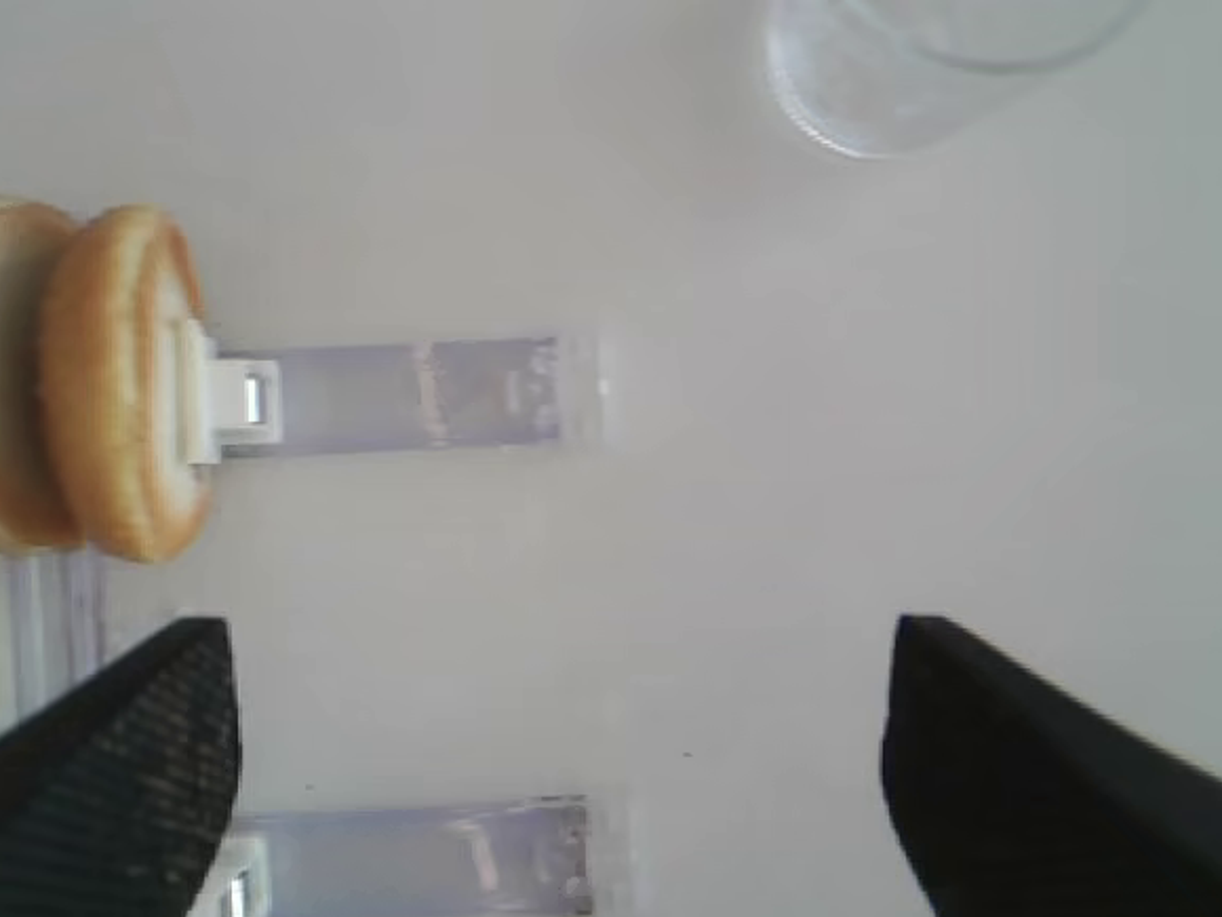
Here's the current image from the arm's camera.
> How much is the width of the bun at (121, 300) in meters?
0.031 meters
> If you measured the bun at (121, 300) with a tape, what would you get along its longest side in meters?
0.084 meters
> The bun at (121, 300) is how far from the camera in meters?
0.233 meters
